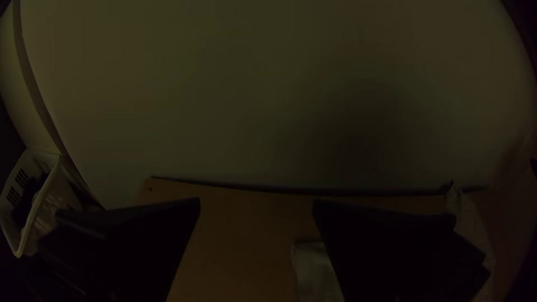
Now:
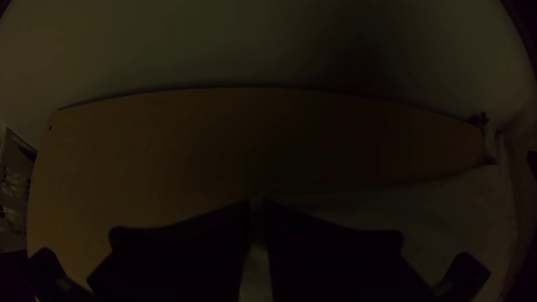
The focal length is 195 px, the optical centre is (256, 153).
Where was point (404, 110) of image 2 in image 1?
[369, 201]
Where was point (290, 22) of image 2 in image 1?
[315, 164]
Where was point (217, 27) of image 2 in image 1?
[282, 164]
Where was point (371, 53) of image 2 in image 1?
[353, 174]
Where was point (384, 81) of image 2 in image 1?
[362, 185]
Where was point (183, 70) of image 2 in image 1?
[259, 180]
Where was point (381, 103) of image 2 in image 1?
[356, 199]
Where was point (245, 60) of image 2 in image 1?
[292, 179]
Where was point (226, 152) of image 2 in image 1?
[286, 223]
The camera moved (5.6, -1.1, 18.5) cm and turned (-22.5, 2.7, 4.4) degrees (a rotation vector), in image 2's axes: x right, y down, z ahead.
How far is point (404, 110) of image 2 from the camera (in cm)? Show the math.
In image 1: (369, 201)
Lens distortion: too large to triangulate
Estimated depth ≈ 14.2 cm
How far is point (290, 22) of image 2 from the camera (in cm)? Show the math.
In image 1: (315, 164)
Lens distortion: too large to triangulate
Estimated depth ≈ 12.3 cm
